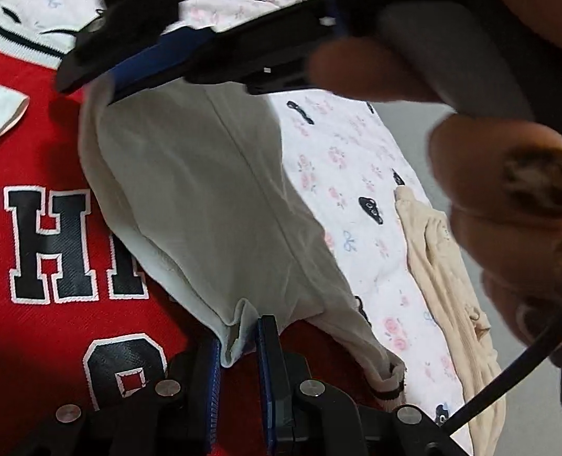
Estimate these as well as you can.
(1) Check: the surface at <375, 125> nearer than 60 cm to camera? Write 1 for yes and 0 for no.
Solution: 1
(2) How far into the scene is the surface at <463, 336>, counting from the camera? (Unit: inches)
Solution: roughly 10.6 in
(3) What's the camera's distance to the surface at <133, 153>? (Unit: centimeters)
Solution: roughly 11.0 cm
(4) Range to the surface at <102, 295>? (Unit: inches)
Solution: roughly 3.4 in
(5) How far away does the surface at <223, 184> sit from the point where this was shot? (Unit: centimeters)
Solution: roughly 13.0 cm
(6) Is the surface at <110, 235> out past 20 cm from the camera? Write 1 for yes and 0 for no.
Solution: 0
